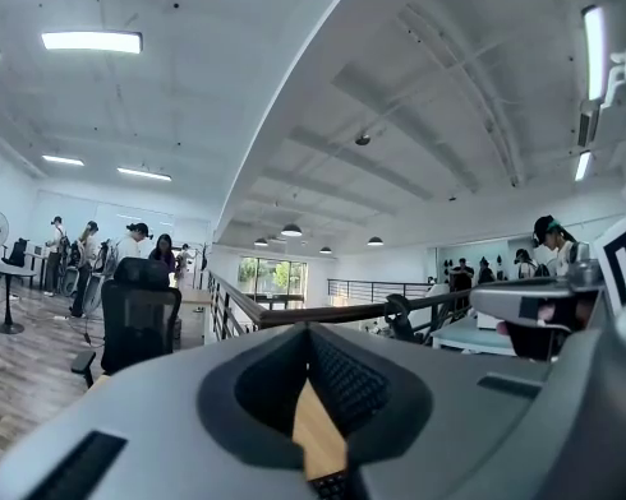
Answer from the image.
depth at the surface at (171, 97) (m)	2.0
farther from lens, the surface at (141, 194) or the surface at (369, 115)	surface at (141, 194)
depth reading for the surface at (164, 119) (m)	2.5
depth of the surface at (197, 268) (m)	4.6
